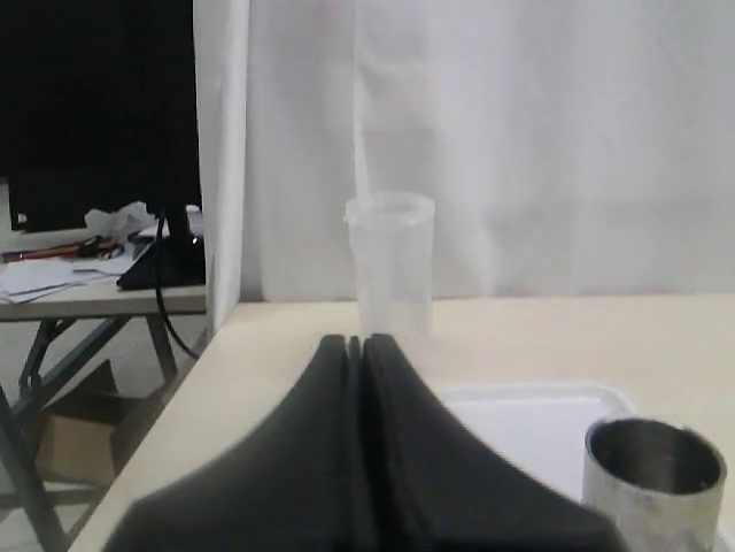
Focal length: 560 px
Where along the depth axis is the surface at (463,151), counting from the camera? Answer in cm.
Somewhere near 63.4 cm.

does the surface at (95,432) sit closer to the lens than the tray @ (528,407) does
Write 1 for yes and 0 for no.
0

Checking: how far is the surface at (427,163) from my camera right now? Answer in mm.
About 639 mm.

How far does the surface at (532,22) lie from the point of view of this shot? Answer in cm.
I'd say 58.2 cm.

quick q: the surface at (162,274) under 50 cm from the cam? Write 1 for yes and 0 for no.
0

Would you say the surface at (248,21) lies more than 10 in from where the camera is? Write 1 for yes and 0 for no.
1

